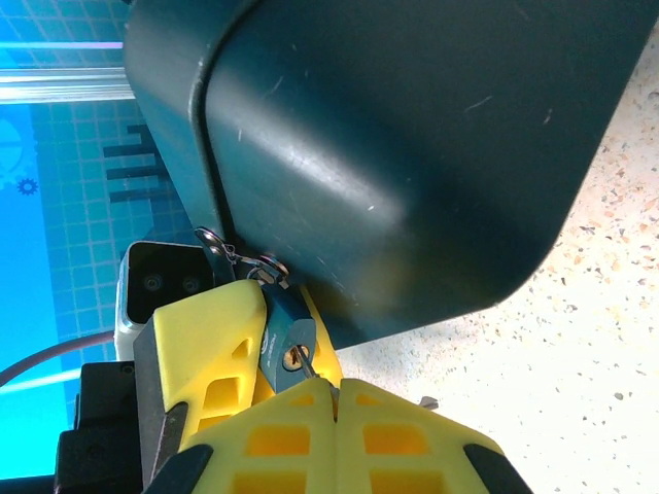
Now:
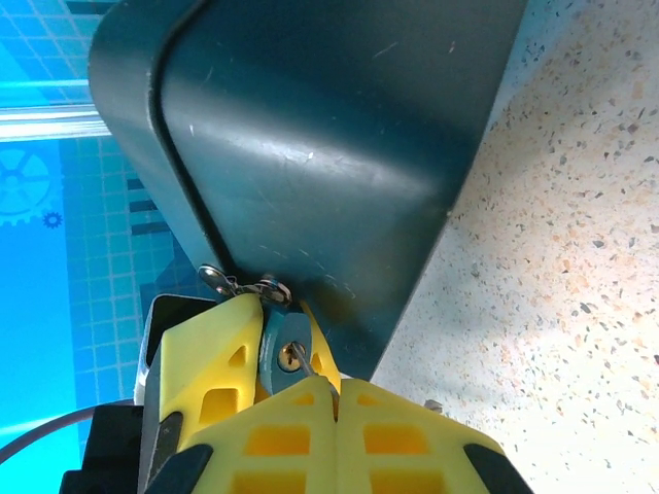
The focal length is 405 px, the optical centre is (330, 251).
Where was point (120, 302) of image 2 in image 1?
[101, 268]
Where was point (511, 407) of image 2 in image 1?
[462, 337]
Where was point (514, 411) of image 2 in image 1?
[464, 340]
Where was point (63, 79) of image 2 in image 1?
[33, 41]
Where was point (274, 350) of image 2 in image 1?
moved
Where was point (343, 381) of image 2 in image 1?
on the gripper
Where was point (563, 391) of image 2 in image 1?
[501, 317]
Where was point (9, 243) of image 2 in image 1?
out of view
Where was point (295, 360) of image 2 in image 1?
moved
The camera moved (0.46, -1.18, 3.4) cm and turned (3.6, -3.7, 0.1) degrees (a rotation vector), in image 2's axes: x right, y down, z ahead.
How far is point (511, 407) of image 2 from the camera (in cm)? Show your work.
In image 1: (462, 337)
Lens distortion: small
With the camera's turn undone = (462, 337) rotated by (-3.6, 3.7, -0.1) degrees = (494, 366)
Disparity in y = 366 − 407 = -41 px
Pixels from centre = 366 − 251 = 115 px
Depth = (focal length × move down − pixels from centre × move ahead) / disparity = (405 × (-1.18) − 115 × 3.4) / (-41) = (-477.9 − 391) / (-41) = -868.9 / (-41) = 21.2 cm
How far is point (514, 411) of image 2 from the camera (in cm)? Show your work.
In image 1: (464, 340)
Lens distortion: small
With the camera's turn undone = (464, 340) rotated by (-3.6, 3.7, -0.1) degrees = (496, 369)
Disparity in y = 369 − 411 = -42 px
Pixels from centre = 369 − 251 = 118 px
Depth = (focal length × move down − pixels from centre × move ahead) / disparity = (405 × (-1.18) − 118 × 3.4) / (-42) = (-477.9 − 401.2) / (-42) = -879.1 / (-42) = 20.9 cm
